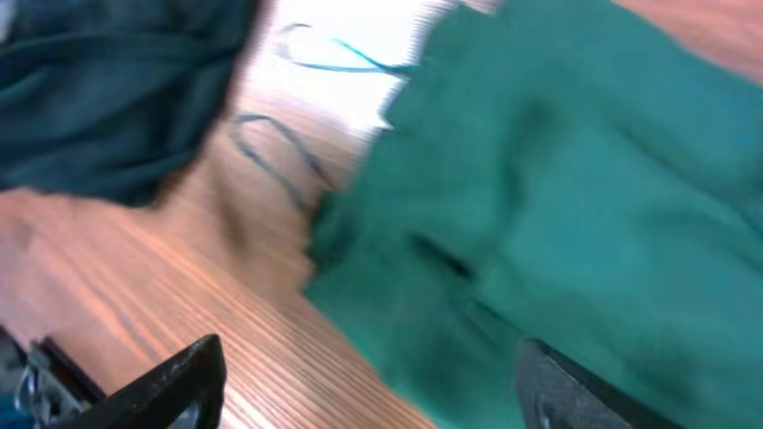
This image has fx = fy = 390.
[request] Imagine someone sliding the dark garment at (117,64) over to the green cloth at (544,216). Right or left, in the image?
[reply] Right
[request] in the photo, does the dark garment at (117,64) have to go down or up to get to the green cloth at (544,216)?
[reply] Down
